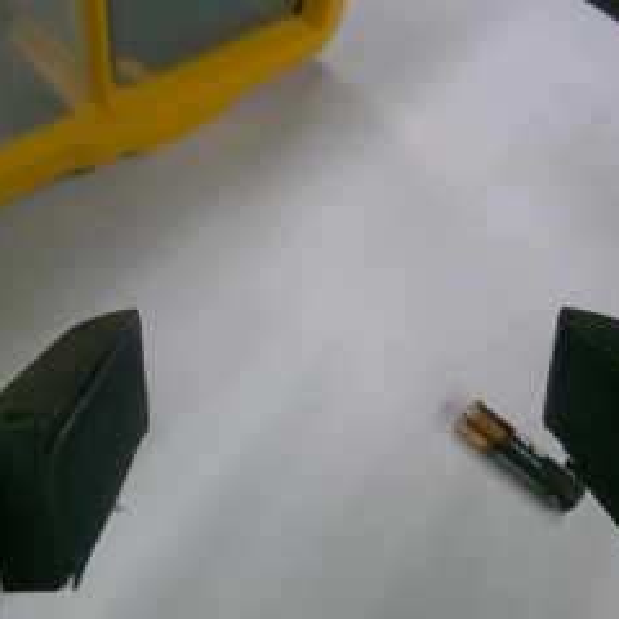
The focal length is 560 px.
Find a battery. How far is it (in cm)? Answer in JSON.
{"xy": [519, 455], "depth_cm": 20.2}
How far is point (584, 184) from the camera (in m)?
0.306
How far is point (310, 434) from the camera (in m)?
0.201
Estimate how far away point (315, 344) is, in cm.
21.9
